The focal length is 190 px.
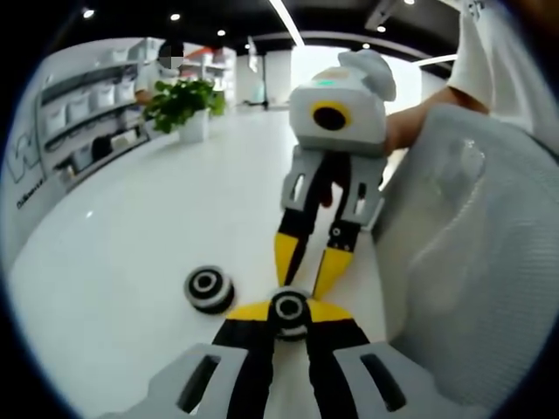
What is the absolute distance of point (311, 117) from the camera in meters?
0.12

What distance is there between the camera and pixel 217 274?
5.59 inches

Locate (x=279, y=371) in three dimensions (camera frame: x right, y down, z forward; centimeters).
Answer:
(-0.4, 10.8, 9.3)

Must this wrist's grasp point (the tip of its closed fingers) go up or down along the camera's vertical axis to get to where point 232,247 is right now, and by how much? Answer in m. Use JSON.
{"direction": "up", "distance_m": 0.023}

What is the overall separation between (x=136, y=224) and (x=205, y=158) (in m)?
0.29

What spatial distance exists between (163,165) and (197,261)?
1.408 ft

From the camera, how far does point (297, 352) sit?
106mm

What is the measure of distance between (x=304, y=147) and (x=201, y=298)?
0.509 ft

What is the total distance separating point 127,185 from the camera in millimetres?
359

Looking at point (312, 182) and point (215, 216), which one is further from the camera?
point (215, 216)

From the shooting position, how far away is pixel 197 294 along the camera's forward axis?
0.12 m

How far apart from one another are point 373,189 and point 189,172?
389 millimetres

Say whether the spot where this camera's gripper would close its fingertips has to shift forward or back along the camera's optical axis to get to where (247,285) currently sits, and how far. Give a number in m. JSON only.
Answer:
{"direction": "forward", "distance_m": 0.040}

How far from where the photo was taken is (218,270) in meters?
0.15

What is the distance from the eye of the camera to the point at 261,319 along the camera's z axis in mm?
81

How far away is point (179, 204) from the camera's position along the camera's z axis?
267 mm

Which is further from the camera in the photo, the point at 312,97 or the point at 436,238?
the point at 436,238

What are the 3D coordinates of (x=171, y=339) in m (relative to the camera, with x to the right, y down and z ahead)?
(-0.093, 0.102, 0.104)

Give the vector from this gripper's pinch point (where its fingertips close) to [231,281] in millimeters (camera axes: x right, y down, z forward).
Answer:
(-49, -2, 28)

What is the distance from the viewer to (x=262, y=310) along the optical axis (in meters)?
0.09

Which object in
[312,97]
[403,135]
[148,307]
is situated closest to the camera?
[312,97]

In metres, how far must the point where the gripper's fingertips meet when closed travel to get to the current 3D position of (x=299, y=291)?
0.02

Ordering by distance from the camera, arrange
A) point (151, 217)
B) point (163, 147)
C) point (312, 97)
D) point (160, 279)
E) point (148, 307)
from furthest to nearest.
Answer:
point (163, 147), point (151, 217), point (160, 279), point (148, 307), point (312, 97)

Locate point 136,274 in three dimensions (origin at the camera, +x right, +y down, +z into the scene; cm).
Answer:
(-16.9, 6.9, 15.2)

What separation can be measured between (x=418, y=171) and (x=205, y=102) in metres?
0.72

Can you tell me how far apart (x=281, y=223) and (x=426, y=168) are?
18.1 cm
